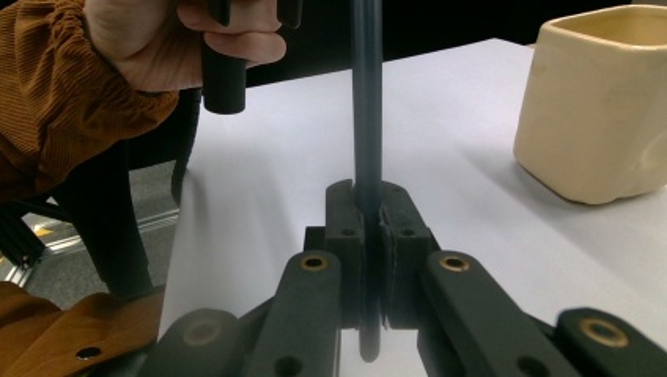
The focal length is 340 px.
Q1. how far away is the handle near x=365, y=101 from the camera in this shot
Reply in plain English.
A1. 80 mm.

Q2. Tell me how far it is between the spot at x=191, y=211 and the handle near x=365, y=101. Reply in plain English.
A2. I get 249 mm.

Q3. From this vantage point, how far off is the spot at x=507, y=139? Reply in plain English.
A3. 322 mm or so.

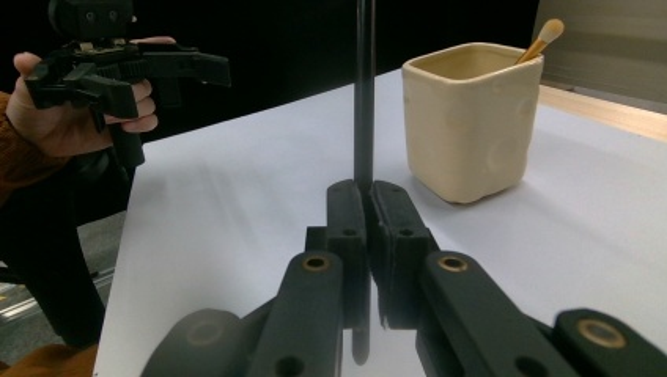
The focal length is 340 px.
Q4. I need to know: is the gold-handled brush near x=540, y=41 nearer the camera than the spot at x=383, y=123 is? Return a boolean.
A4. True

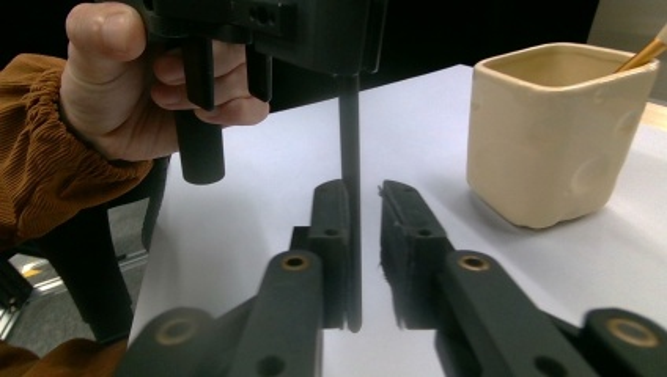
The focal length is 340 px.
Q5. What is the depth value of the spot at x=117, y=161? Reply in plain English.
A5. Estimated at 231 mm.

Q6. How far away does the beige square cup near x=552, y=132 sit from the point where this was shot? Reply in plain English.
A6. The beige square cup near x=552, y=132 sits about 202 mm away.

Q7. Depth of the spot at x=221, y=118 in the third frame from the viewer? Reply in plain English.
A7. Around 171 mm.

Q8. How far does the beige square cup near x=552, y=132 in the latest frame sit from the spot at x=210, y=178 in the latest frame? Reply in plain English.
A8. About 207 mm.

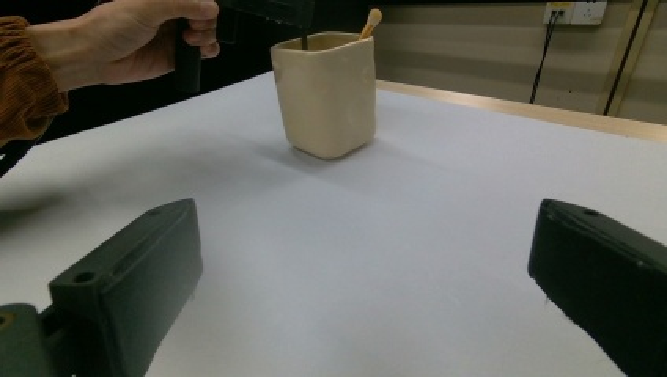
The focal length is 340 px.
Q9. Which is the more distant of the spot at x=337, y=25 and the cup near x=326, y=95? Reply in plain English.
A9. That would be the spot at x=337, y=25.

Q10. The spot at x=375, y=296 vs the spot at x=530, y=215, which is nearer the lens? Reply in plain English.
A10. The spot at x=375, y=296, by the look of it.

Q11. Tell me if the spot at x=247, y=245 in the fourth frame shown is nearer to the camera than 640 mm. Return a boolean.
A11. True

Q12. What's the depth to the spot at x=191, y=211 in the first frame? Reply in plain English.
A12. Estimated at 290 mm.

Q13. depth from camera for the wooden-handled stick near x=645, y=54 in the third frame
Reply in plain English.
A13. Somewhere near 199 mm.

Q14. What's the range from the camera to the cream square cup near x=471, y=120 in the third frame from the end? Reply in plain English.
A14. Around 241 mm.

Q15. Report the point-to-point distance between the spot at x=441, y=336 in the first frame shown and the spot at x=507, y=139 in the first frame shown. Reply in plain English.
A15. Best guess: 303 mm.

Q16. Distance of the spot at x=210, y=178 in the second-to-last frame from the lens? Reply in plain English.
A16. It's about 204 mm away.

